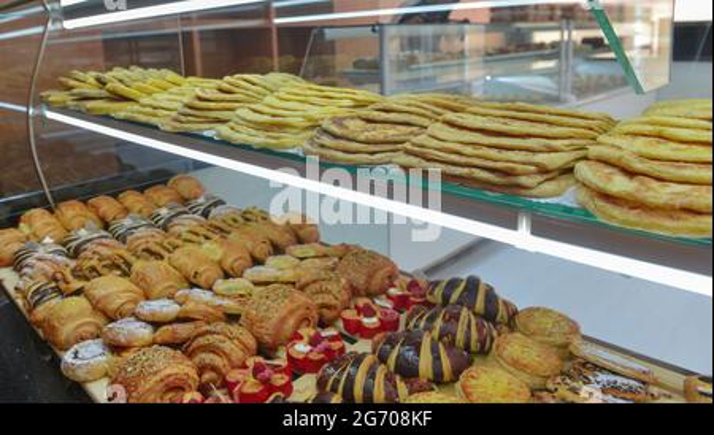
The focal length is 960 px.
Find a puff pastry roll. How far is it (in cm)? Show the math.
Pixel: (113, 296)
Opposite edges: (84, 288), (138, 304)
Size in the image = √((138 - 84)² + (304 - 288)²) = 56 px
Real size ≈ 8.2 cm
Depth = focal length · real size / size in the image = 960 · 8.2 / 56 = 140.6 cm
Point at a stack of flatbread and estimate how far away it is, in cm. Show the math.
Pixel: (508, 146)
Opposite edges: (395, 161), (613, 124)
Size in the image = √((613 - 395)² + (161 - 124)²) = 221 px
Real size ≈ 22.7 cm
Depth = focal length · real size / size in the image = 960 · 22.7 / 221 = 98.6 cm
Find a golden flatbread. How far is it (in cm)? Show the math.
Pixel: (503, 153)
Opposite edges: (411, 142), (581, 159)
Size in the image = √((581 - 411)² + (159 - 142)²) = 171 px
Real size ≈ 16.8 cm
Depth = focal length · real size / size in the image = 960 · 16.8 / 171 = 94.3 cm
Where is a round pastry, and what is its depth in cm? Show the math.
Pixel: (492, 386)
Opposite edges: (459, 381), (530, 394)
Size in the image = √((530 - 459)² + (394 - 381)²) = 72 px
Real size ≈ 8.6 cm
Depth = focal length · real size / size in the image = 960 · 8.6 / 72 = 114.7 cm
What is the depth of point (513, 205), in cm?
94.1
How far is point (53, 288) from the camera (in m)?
1.490
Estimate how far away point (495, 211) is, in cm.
95.3
